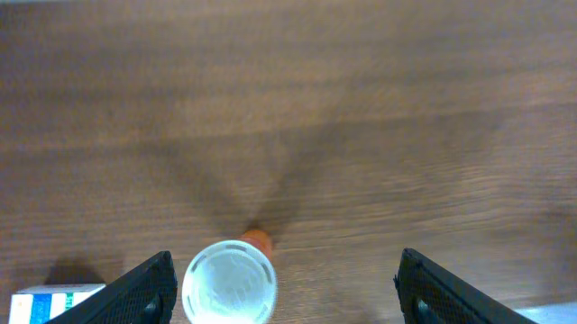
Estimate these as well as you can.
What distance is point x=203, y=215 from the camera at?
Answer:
24.5 cm
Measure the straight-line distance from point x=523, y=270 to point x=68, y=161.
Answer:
39.9 cm
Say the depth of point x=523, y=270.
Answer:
24.5 cm
